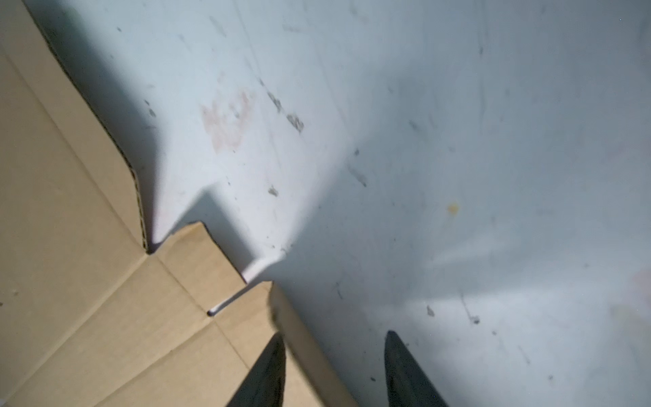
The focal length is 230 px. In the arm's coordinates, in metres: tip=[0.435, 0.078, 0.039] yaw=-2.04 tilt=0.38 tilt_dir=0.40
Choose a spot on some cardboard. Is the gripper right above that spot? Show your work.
Cardboard: pixel (112, 336)
Spot straight below the gripper: (342, 307)
Gap right in the image ≈ -0.150 m
Gap up in the image ≈ -0.037 m
Image right, in the arm's axes = (cos(yaw), sin(yaw)) = (cos(-2.04), sin(-2.04)) = (-0.452, -0.892)
Image up, in the arm's axes = (-sin(yaw), cos(yaw)) = (0.892, -0.452)
Move = gap right · image right + gap up · image up = -0.150 · (-0.452, -0.892) + (-0.037) · (0.892, -0.452) = (0.035, 0.151) m
New position = tip + move = (0.435, 0.078) + (0.035, 0.151) = (0.470, 0.229) m
Length of the move = √(0.035² + 0.151²) = 0.155 m
Lined up (within 0.02 m)? 0.155 ≥ 0.02, so no
